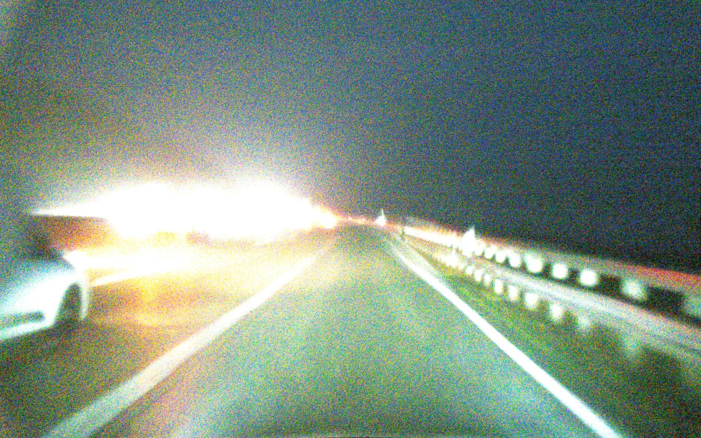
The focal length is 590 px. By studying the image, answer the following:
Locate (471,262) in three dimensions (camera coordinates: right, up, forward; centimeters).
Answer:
(316, -124, 1624)

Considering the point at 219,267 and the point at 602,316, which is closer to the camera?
the point at 602,316

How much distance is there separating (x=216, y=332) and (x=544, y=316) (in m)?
5.54

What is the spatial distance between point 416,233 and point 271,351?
95.9ft

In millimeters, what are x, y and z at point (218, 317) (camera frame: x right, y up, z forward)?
(-2056, -1439, 8777)

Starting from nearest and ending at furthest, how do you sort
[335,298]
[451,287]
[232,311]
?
[232,311]
[335,298]
[451,287]

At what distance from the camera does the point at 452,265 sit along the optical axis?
1982cm

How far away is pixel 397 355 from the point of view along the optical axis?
6672 millimetres

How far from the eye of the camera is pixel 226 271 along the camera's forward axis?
15.8 meters

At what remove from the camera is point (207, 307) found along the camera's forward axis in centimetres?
974

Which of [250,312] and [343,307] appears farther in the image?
[343,307]

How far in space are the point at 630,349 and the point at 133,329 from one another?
6701 mm

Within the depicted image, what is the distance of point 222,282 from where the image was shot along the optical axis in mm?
13354

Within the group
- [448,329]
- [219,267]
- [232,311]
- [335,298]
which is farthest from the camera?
[219,267]

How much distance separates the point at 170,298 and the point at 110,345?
3628 mm

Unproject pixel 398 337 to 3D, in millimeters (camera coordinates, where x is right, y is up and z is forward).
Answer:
(554, -1507, 7643)

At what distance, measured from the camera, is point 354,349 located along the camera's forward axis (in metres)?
6.93

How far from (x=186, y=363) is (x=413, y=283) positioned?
8574 millimetres

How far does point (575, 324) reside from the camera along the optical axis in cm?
888

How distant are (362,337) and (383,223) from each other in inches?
2314

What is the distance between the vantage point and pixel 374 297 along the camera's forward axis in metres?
11.5

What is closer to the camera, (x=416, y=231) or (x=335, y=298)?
(x=335, y=298)

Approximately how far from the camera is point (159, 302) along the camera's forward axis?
10204 millimetres
